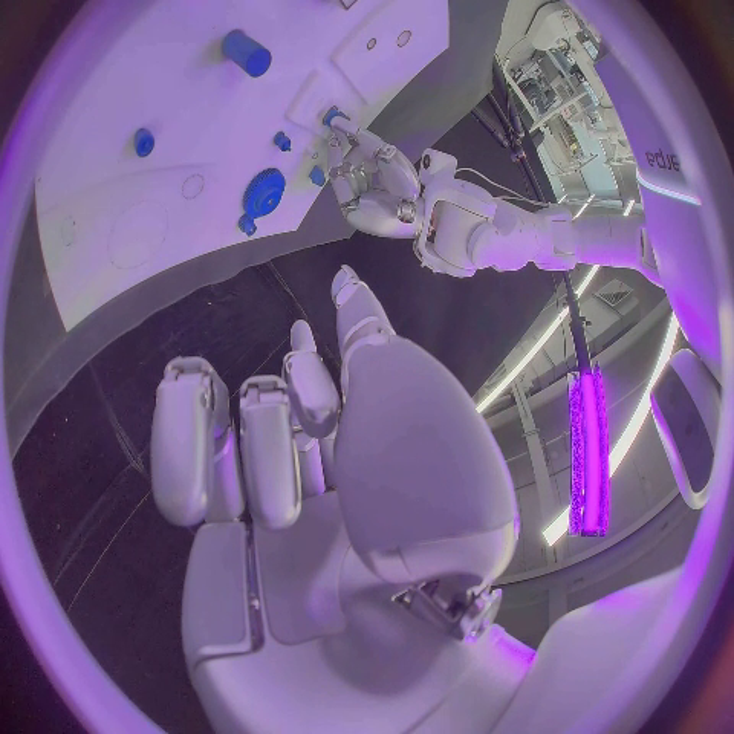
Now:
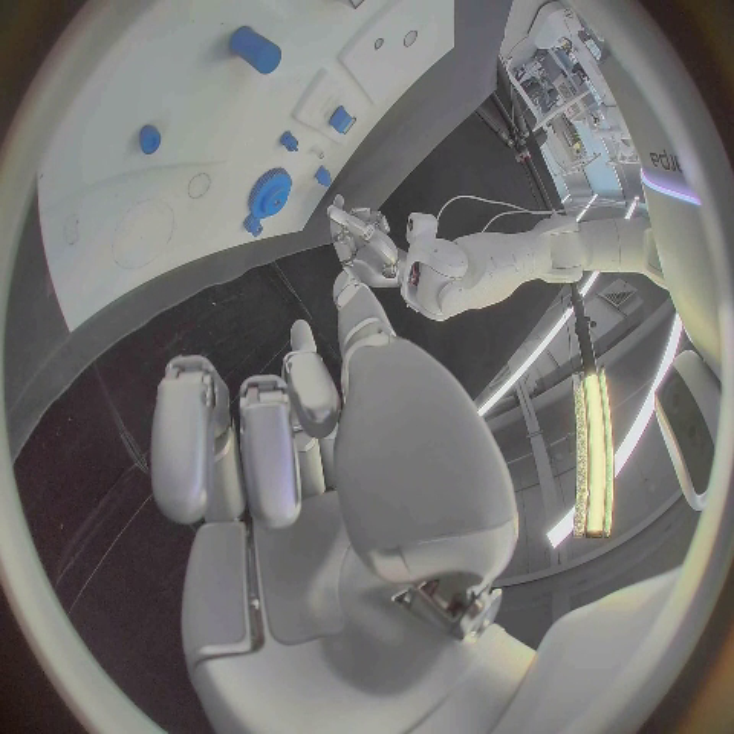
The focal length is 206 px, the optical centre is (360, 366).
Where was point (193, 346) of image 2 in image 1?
[189, 345]
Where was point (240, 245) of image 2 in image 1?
[234, 245]
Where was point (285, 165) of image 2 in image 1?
[278, 166]
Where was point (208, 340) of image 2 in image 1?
[204, 339]
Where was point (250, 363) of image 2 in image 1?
[246, 361]
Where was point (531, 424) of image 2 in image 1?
[527, 422]
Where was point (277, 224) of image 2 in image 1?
[271, 223]
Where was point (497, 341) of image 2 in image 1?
[493, 341]
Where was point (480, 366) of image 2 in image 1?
[476, 365]
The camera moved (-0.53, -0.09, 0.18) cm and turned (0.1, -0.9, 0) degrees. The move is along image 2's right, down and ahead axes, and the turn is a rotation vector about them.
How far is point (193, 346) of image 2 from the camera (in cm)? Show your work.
Match in image 1: (189, 345)
Lens distortion: too large to triangulate
Depth ≈ 57.9 cm
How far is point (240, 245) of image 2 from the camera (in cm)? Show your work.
Match in image 1: (234, 245)
Lens distortion: too large to triangulate
Depth ≈ 25.9 cm
